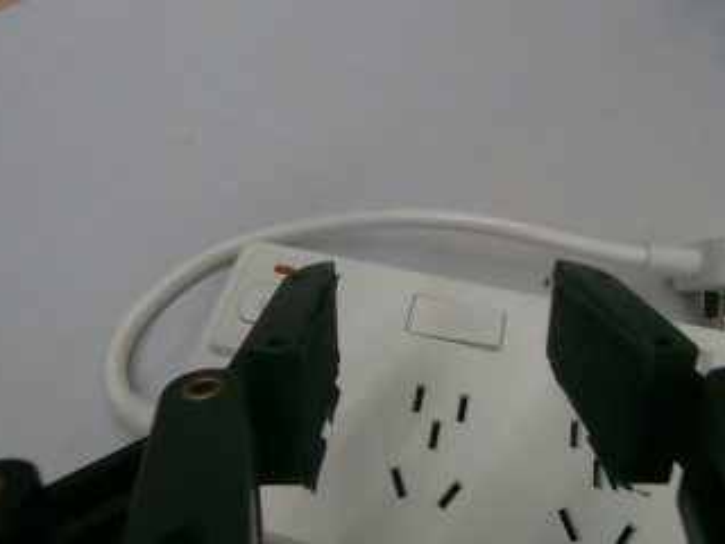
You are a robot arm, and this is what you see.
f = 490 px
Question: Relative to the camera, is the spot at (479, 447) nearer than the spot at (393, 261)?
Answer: yes

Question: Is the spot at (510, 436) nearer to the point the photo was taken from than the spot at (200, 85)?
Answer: yes

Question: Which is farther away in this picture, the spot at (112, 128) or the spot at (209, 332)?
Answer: spot at (112, 128)

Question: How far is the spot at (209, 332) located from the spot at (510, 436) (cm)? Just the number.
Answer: 9.5

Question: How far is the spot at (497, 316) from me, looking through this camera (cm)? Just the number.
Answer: 15.1

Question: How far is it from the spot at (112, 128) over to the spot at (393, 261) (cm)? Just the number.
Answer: 15.6

